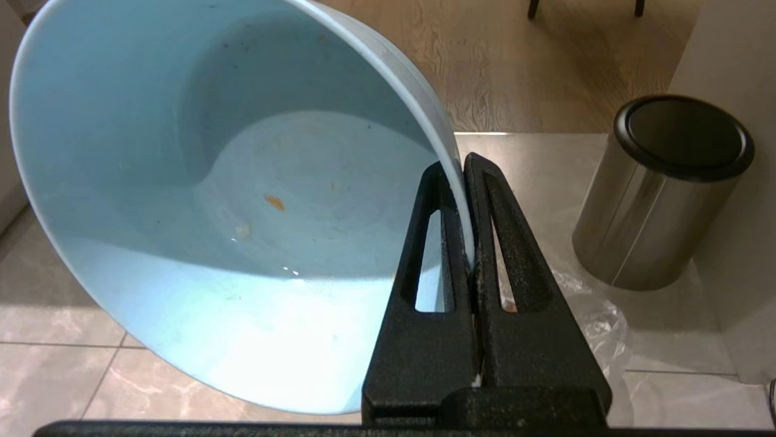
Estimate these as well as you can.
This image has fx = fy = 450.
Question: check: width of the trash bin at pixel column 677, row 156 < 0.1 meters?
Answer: No

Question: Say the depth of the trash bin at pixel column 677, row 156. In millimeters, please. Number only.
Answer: 674

